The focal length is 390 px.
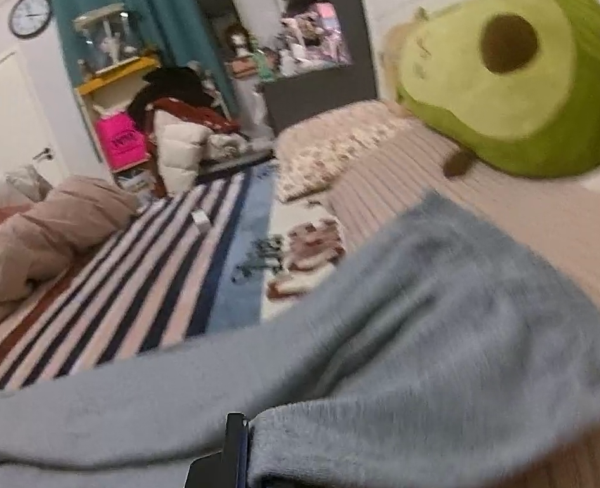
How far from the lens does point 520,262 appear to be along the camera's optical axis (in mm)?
199

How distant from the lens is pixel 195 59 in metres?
2.564

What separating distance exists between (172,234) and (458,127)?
2.167ft

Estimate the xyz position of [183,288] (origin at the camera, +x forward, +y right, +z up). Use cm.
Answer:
(57.9, -17.8, -6.6)

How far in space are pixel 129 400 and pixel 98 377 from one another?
97 millimetres

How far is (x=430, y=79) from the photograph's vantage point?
498mm

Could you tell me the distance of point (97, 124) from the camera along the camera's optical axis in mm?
2505

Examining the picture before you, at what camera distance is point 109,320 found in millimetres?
551

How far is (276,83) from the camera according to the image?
1.346 m

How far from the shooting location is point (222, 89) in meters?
2.684

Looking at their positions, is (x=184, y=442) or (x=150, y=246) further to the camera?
(x=150, y=246)

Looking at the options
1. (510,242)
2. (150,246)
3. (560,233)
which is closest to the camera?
(510,242)

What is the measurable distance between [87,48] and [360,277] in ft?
9.972

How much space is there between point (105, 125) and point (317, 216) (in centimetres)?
244.6

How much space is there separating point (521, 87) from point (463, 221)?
22.3cm

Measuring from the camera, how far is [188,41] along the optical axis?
8.259 ft

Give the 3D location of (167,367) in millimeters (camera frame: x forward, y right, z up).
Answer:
(378, -139, -127)

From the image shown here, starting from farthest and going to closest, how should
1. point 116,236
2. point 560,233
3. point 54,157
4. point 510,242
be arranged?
point 54,157
point 116,236
point 560,233
point 510,242

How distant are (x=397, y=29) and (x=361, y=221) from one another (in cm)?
70.0

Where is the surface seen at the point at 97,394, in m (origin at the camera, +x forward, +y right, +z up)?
(0.369, -0.224, -0.161)

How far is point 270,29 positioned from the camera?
2645mm

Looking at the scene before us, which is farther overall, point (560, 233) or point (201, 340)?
point (201, 340)

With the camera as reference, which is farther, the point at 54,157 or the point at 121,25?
the point at 54,157
